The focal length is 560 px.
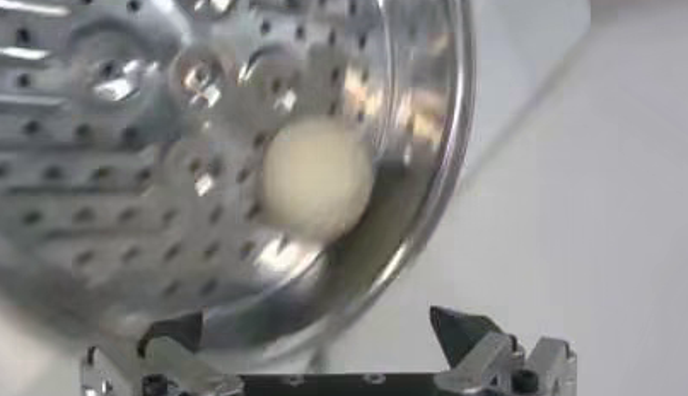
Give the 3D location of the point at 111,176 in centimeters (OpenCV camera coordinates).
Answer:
(-12.9, -1.2, 30.1)

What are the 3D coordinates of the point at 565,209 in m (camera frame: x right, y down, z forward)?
(0.214, 0.011, 0.568)

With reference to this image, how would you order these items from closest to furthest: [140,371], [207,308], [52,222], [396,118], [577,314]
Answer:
[140,371] → [52,222] → [207,308] → [396,118] → [577,314]

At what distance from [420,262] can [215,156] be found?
0.337 metres

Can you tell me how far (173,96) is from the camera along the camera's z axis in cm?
31.4

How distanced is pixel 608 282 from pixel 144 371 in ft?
1.414

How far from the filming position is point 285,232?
36.3 centimetres

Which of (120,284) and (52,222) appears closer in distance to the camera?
(52,222)

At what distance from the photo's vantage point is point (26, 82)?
0.269 metres

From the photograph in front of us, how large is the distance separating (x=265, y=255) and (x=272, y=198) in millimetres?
39

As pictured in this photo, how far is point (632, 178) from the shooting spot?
556 millimetres

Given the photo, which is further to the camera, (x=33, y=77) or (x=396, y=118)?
(x=396, y=118)

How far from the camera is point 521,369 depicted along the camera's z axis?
0.166 metres

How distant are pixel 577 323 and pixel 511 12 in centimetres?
37.4

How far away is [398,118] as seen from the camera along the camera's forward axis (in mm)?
386

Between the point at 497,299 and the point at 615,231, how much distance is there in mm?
119

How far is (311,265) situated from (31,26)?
0.211 metres

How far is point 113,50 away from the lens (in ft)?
0.956

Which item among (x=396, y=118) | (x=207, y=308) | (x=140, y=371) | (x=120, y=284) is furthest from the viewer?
(x=396, y=118)

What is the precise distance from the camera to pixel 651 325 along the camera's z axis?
1.453 ft

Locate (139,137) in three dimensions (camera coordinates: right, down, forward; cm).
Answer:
(-11.5, -3.4, 30.7)

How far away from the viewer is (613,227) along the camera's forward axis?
1.721 feet

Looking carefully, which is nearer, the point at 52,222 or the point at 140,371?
the point at 140,371
